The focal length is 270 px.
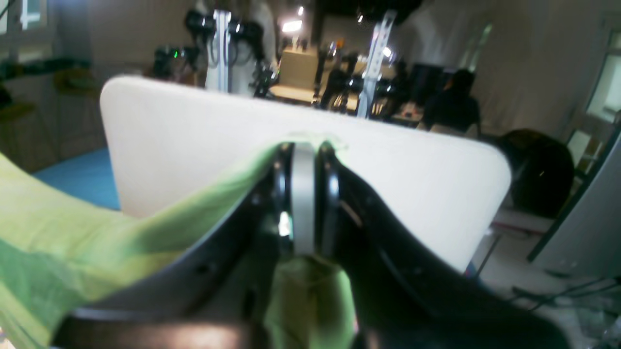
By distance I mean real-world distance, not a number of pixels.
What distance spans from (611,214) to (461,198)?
46.1 cm

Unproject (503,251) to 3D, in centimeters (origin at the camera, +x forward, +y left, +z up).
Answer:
(100.8, -73.4, -29.1)

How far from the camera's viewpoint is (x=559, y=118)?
2.33 m

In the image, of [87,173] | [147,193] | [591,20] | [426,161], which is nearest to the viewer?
[426,161]

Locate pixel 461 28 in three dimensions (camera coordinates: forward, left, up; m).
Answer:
(2.224, -1.260, 1.237)

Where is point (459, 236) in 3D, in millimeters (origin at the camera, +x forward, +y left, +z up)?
(467, -261, -109)

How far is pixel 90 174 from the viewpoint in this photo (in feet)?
3.14

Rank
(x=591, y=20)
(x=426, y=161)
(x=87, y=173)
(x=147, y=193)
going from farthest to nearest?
(x=591, y=20)
(x=87, y=173)
(x=147, y=193)
(x=426, y=161)

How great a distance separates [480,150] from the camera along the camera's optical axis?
398mm

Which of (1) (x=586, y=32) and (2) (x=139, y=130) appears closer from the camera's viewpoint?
(2) (x=139, y=130)

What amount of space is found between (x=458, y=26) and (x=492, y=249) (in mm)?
2039

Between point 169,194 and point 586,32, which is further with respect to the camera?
point 586,32

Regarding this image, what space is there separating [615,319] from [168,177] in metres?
1.29

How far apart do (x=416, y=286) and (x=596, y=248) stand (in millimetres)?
889

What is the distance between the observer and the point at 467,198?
1.415ft

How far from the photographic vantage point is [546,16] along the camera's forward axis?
2111 mm

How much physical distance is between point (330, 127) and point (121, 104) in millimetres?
367

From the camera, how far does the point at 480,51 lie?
2265mm

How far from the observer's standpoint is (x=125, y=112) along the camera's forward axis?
1.523 feet

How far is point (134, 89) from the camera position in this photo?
44.4cm

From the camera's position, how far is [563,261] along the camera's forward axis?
2.126ft

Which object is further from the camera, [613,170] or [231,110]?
[613,170]

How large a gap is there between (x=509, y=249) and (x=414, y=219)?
835 millimetres
